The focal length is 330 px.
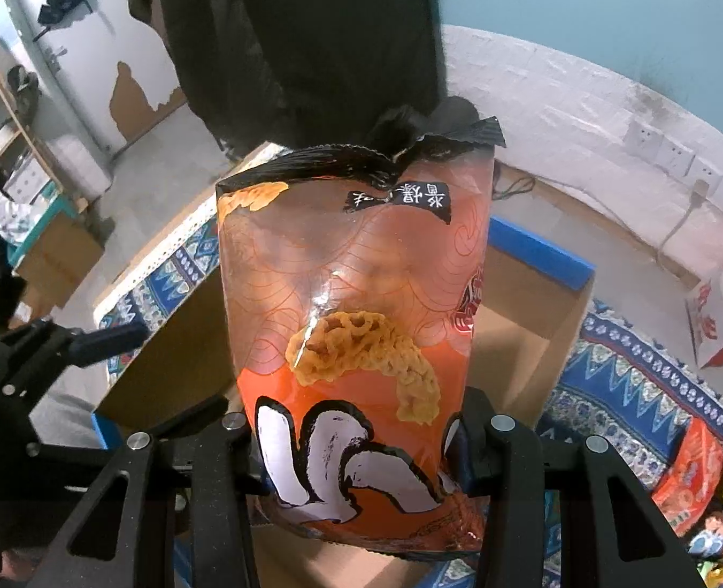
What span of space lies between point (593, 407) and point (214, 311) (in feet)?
1.01

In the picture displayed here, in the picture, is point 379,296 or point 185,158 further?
point 185,158

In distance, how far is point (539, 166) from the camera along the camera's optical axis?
2.442 ft

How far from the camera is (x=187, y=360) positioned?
9.38 inches

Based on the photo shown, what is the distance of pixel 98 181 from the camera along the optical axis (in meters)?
1.36

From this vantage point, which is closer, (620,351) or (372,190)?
(372,190)

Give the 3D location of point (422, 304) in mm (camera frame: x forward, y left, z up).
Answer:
(78, -14, -3)

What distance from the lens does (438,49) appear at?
651 millimetres

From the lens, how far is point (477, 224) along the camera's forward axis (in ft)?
0.27

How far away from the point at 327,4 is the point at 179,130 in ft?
5.12

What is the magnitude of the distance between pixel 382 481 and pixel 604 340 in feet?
0.83

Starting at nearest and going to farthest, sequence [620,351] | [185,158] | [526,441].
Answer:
[526,441], [620,351], [185,158]

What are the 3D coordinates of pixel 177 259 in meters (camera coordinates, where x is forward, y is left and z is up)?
(0.404, 0.253, 0.045)

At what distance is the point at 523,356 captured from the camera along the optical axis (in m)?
0.25

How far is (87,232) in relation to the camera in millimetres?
1014

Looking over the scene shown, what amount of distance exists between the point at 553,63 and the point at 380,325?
769mm

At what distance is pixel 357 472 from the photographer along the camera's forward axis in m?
0.07

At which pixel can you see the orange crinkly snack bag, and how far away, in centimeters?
(361, 337), 7.4 centimeters
